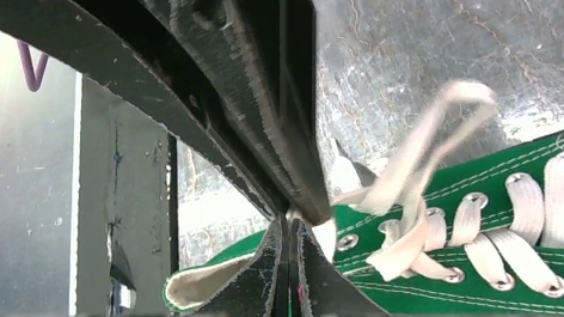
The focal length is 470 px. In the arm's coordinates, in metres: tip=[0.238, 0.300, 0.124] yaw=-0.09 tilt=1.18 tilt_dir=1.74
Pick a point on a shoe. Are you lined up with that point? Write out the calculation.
Shoe: pixel (558, 223)
Spot straight below the gripper: (351, 244)
Offset right in the picture ≈ 0.072 m
Offset up in the picture ≈ 0.004 m
Picture right, in the arm's axes = (cos(yaw), sin(yaw)) = (cos(-0.09), sin(-0.09)) = (0.996, -0.090)
Picture up, in the arm's axes = (-sin(yaw), cos(yaw)) = (0.090, 0.996)
Move = offset right · picture right + offset up · picture up = 0.072 · (0.996, -0.090) + 0.004 · (0.090, 0.996) = (0.072, -0.002) m
Target = tip + move = (0.238, 0.300) + (0.072, -0.002) = (0.310, 0.298) m
Length of the move = √(0.072² + (-0.002)²) = 0.072 m
Lined up (within 0.02 m)? 0.072 ≥ 0.02, so no
